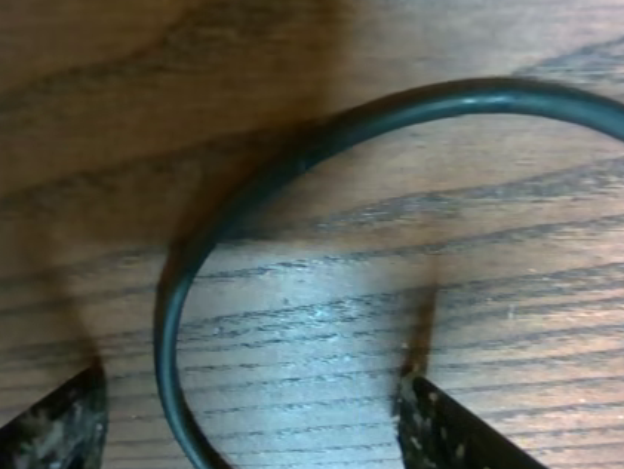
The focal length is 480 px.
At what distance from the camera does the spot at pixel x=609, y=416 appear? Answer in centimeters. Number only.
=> 10.6
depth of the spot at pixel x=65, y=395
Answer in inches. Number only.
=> 3.0
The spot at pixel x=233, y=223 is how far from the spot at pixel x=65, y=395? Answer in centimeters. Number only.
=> 4.0
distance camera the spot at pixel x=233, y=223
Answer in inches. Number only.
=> 3.0
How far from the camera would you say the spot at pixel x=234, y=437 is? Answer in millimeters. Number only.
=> 104
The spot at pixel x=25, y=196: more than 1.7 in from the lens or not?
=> yes
